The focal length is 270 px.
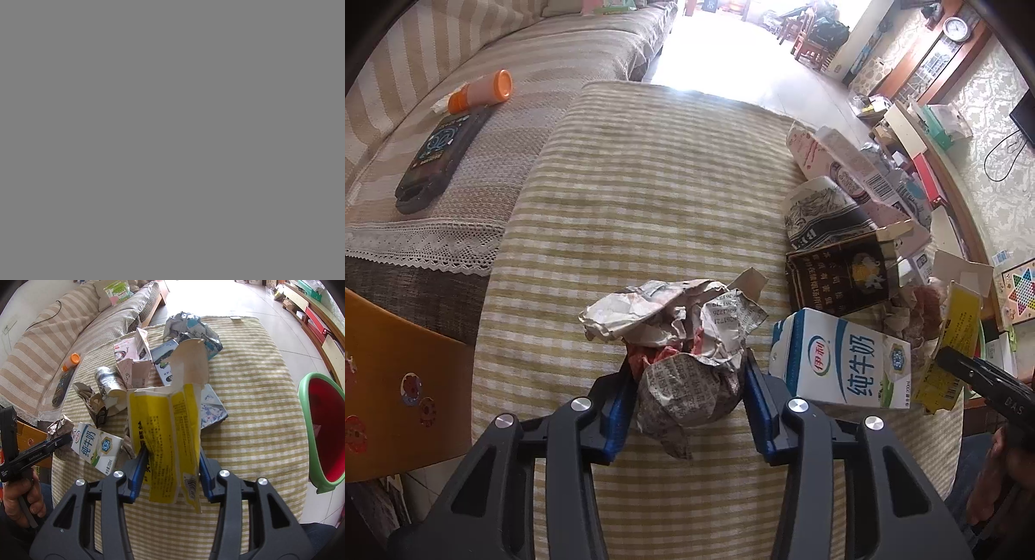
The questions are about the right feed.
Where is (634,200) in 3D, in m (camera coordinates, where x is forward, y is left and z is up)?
(0.177, 0.039, 0.063)

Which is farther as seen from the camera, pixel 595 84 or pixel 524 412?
pixel 595 84

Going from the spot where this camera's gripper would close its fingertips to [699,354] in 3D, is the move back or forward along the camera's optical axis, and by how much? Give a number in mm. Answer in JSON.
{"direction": "back", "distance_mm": 36}

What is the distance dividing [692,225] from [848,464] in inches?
6.46

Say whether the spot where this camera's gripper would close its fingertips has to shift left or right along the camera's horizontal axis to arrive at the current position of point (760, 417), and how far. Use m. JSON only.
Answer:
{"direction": "right", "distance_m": 0.023}

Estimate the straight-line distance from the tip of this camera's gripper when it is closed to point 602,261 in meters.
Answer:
0.080

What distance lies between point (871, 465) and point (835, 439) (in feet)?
0.057

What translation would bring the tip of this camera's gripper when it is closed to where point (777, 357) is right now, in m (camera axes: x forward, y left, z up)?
(0.018, -0.052, -0.005)

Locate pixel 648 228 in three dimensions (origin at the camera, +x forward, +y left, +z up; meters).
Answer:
(0.172, 0.028, 0.041)

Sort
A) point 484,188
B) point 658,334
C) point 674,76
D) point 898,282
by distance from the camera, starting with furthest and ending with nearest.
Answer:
point 674,76
point 484,188
point 898,282
point 658,334

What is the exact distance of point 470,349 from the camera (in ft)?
0.598

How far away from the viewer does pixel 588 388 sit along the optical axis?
0.427 ft

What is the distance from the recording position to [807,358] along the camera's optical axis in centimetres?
12.4

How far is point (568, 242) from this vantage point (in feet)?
0.510

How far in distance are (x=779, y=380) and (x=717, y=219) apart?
127 millimetres

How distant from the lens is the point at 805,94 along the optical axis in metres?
1.334

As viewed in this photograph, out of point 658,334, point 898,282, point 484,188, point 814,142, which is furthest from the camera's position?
point 484,188

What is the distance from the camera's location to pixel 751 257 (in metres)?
0.182

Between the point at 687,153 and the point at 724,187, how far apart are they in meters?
0.047

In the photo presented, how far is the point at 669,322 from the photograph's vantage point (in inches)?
4.13

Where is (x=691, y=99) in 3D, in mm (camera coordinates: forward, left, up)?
(242, -1, 216)

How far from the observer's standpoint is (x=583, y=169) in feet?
0.583

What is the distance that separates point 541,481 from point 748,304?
0.149m

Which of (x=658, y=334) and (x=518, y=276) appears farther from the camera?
(x=518, y=276)

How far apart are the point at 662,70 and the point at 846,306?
1500 mm

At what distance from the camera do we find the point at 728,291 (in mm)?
111

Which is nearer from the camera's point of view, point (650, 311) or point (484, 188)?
point (650, 311)
